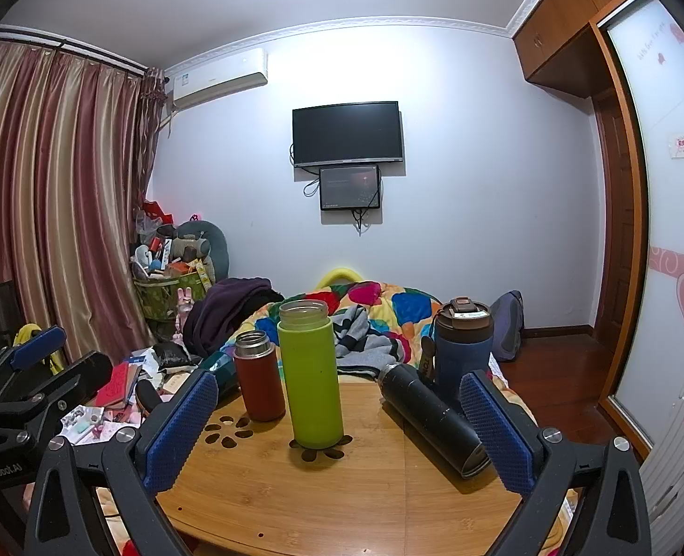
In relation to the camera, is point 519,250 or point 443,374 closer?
point 443,374

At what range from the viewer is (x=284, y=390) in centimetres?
45.7

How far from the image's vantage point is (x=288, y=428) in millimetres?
359

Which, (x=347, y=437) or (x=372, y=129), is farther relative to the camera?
(x=372, y=129)

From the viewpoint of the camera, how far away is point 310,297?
1.083 meters

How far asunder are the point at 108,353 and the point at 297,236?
1.600 m

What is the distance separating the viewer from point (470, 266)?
6.336ft

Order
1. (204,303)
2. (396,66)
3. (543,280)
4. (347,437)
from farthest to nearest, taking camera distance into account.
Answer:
(543,280), (396,66), (204,303), (347,437)

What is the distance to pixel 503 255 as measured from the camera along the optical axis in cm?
187.9

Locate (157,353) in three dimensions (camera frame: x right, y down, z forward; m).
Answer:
(-0.681, 0.270, 0.882)

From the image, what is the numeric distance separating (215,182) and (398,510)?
233.3cm

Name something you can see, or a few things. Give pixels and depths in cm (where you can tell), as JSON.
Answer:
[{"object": "green cup", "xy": [310, 374], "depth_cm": 29.8}, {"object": "shorter red cup", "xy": [259, 376], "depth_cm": 35.8}, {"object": "blue lidded tumbler", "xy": [463, 349], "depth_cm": 33.1}, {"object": "black flask", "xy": [432, 422], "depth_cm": 28.6}, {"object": "white suitcase", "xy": [680, 450]}, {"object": "round wooden table", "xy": [343, 497], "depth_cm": 23.6}]

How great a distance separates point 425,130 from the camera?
177.8 centimetres

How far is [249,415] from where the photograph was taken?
377mm

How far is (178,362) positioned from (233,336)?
0.723ft

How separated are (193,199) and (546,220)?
2782mm

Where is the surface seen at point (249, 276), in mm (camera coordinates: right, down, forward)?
(-719, -14, 2165)

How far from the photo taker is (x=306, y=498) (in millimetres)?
236
